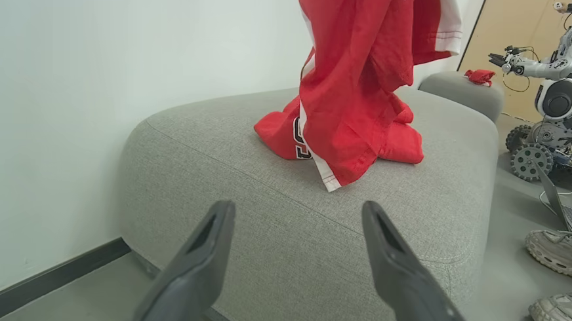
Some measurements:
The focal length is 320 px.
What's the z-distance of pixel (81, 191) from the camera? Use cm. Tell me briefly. I'd estimate 53.4 cm.
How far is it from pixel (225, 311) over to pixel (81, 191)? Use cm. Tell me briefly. It's about 32.0 cm.
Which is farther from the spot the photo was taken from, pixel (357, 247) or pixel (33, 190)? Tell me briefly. Pixel (33, 190) is further.
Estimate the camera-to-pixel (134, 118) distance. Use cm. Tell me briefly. Around 56.7 cm.
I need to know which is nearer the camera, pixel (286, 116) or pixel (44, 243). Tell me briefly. Pixel (286, 116) is closer.
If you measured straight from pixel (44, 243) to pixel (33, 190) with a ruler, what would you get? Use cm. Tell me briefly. Estimated: 10.1 cm.
